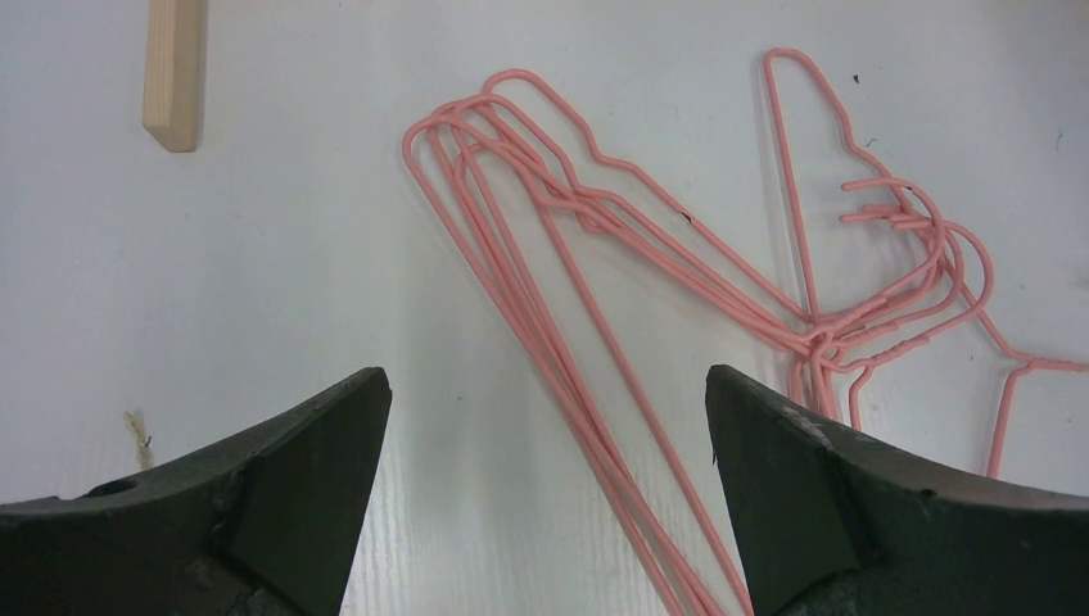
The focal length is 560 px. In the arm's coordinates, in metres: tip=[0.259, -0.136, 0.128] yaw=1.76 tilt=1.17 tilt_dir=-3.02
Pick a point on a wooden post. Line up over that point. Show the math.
Wooden post: at (171, 26)
Spot straight below the gripper: (511, 418)
Offset right in the picture ≈ -0.168 m
Offset up in the picture ≈ 0.182 m
Picture right, in the arm's axes = (cos(yaw), sin(yaw)) = (cos(1.76), sin(1.76)) = (-0.188, 0.982)
Picture up, in the arm's axes = (-sin(yaw), cos(yaw)) = (-0.982, -0.188)
Move = offset right * picture right + offset up * picture up = -0.168 * (-0.188, 0.982) + 0.182 * (-0.982, -0.188) = (-0.147, -0.199) m
Goal = tip + move = (0.259, -0.136) + (-0.147, -0.199) = (0.112, -0.335) m
Length of the move = sqrt((-0.147)^2 + (-0.199)^2) = 0.247 m
Lined up to begin with (within 0.02 m)? 0.247 >= 0.02, so no
